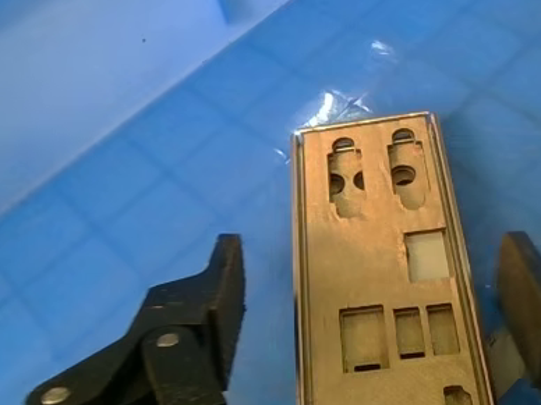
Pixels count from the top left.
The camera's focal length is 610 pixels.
Give the depth of the surface at x=491, y=266 relative to the camera.
Options: 313 mm | 167 mm | 588 mm
Answer: 167 mm
Estimate the distance from the camera to the surface at x=324, y=270.
Options: 87 mm | 167 mm
Answer: 167 mm
Can you tell me which is farther away, the surface at x=233, y=251 or the surface at x=38, y=343?
Options: the surface at x=38, y=343 | the surface at x=233, y=251
Answer: the surface at x=38, y=343
What's the distance from my viewpoint to the surface at x=366, y=137?
Options: 190 mm | 377 mm
Answer: 190 mm
What distance is the surface at x=460, y=116 from the camera at?
Options: 200 mm | 47 mm | 97 mm
Answer: 200 mm
Find the distance between the surface at x=350, y=70 and the camera.
Options: 102 mm | 224 mm | 491 mm
Answer: 224 mm
